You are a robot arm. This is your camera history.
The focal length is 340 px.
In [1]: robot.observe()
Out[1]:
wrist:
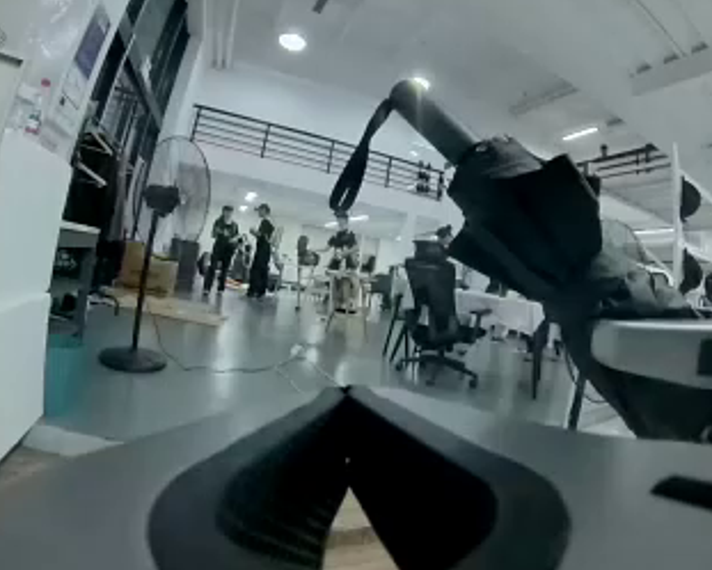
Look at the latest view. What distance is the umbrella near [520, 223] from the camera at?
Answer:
about 18 cm
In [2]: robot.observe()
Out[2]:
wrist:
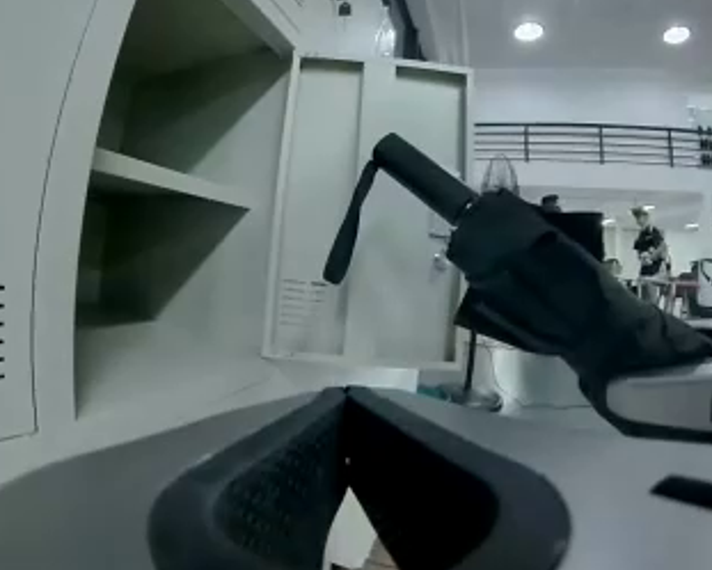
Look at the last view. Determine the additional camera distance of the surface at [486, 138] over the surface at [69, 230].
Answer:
about 507 cm
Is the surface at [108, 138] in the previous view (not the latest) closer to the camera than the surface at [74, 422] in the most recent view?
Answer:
no
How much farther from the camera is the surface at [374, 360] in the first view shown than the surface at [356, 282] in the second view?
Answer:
275 cm
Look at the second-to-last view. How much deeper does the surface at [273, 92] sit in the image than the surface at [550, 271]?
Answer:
about 530 cm
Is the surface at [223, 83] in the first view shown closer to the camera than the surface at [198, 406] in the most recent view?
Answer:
no
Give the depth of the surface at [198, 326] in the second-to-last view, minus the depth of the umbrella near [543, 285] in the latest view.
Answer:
293 cm
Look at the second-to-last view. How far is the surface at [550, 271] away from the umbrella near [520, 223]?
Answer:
about 3 cm
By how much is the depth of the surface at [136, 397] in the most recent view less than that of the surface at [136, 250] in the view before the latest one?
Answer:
356 cm
